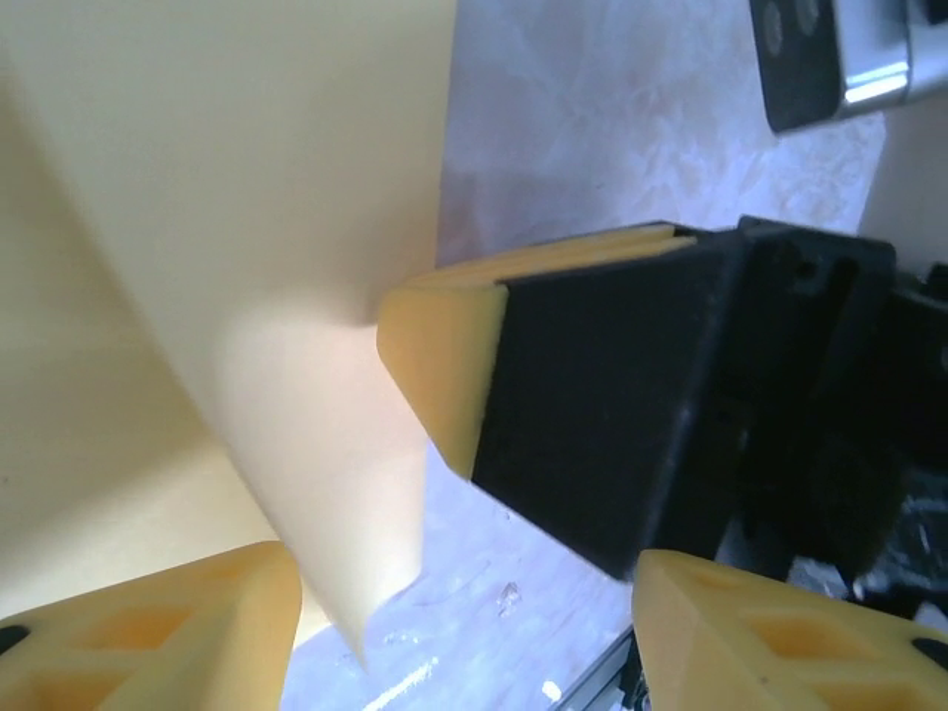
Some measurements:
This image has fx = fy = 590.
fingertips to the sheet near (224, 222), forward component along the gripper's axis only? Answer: 3.0 centimetres
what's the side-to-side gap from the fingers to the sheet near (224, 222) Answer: 4.2 centimetres to the left
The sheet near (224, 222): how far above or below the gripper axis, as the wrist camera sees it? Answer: 4.9 centimetres up
